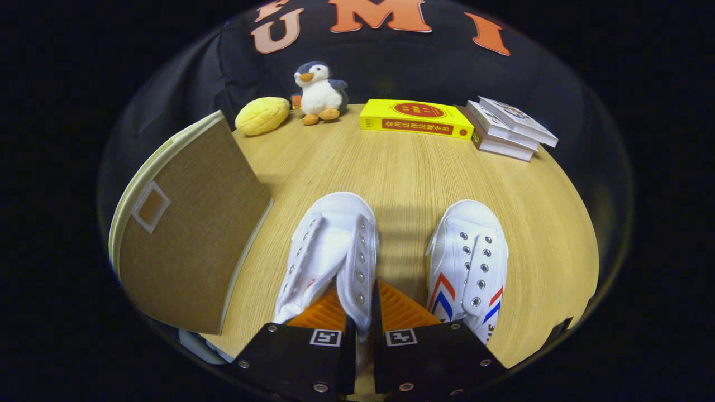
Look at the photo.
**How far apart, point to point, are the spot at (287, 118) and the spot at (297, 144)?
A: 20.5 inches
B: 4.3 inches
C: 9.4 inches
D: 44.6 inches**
C: 9.4 inches

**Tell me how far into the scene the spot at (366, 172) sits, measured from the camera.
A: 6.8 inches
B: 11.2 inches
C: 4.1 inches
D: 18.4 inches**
B: 11.2 inches

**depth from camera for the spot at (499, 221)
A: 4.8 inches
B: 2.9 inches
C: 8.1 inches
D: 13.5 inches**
C: 8.1 inches

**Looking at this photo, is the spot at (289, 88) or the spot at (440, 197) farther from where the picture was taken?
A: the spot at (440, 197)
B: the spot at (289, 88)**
B: the spot at (289, 88)

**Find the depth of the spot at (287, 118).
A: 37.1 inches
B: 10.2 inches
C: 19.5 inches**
C: 19.5 inches

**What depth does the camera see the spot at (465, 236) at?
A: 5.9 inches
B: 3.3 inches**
A: 5.9 inches

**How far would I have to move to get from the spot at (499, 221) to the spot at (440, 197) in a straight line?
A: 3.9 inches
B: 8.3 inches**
A: 3.9 inches

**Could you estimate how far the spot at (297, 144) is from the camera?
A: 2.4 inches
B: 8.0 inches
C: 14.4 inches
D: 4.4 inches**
C: 14.4 inches

